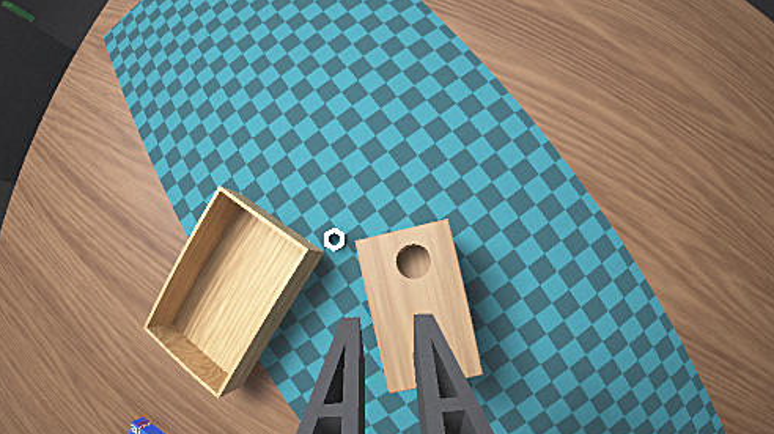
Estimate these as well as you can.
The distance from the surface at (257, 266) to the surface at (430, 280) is 13.1 cm.
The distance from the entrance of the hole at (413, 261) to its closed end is 1.3 cm.
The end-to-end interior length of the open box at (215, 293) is 10.9 cm.
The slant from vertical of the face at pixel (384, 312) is 90 deg.
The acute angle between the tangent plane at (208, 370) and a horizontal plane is 89 deg.
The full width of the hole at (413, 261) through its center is 1.7 cm.
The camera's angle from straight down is 11 deg.
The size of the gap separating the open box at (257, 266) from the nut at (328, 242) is 0.4 cm.
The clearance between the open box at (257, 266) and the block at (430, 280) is 3.4 cm.
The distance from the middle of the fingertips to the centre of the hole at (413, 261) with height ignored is 2.3 cm.
